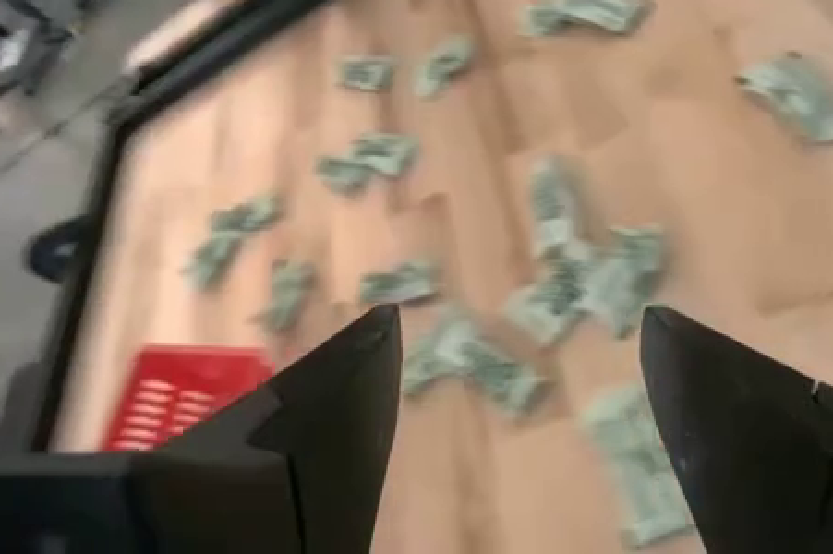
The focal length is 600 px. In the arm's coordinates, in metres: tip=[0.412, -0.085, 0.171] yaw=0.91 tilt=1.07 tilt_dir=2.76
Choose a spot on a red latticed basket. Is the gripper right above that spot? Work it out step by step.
Red latticed basket: pixel (187, 379)
Where the gripper would land: (695, 507)
Gap right in the picture: about -0.274 m
Gap up in the picture: about 0.095 m
Picture right, in the arm's axes = (cos(yaw), sin(yaw)) = (cos(0.91), sin(0.91)) = (0.614, 0.790)
Picture up, in the arm's axes = (-sin(yaw), cos(yaw)) = (-0.790, 0.614)
Move = gap right * picture right + gap up * picture up = -0.274 * (0.614, 0.790) + 0.095 * (-0.790, 0.614) = (-0.243, -0.158) m
Goal = tip + move = (0.412, -0.085) + (-0.243, -0.158) = (0.169, -0.243) m
Distance to move = sqrt((-0.243)^2 + (-0.158)^2) = 0.290 m
Lined up (within 0.02 m)? 0.290 >= 0.02, so no
